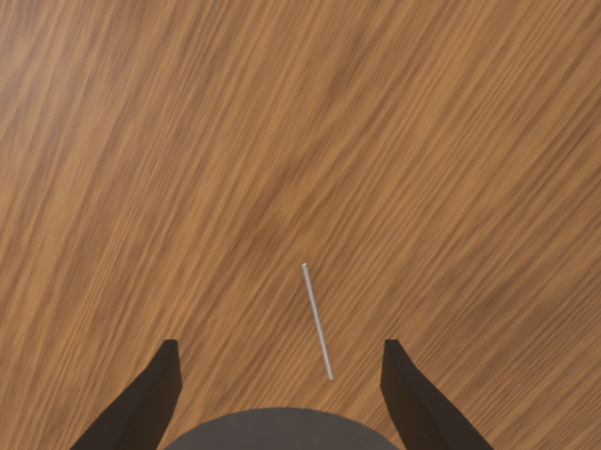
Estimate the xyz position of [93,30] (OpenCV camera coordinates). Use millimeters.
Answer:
(-93, -87, 189)

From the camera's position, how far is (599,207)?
0.752 ft

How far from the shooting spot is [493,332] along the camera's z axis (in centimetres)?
25.0

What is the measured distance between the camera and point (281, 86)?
0.201 metres

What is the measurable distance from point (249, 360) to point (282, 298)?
0.048 meters

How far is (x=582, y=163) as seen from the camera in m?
0.221

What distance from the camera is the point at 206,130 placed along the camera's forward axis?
8.06 inches

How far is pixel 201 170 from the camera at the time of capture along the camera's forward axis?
21.0cm

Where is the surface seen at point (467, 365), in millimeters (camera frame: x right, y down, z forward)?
(104, 89, 257)

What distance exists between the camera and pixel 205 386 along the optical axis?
251 millimetres

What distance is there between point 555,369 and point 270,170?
218 millimetres

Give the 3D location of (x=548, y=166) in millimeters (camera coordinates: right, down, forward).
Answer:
(127, -29, 221)

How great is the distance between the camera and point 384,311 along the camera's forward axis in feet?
0.793

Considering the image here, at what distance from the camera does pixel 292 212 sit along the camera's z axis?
0.722 feet
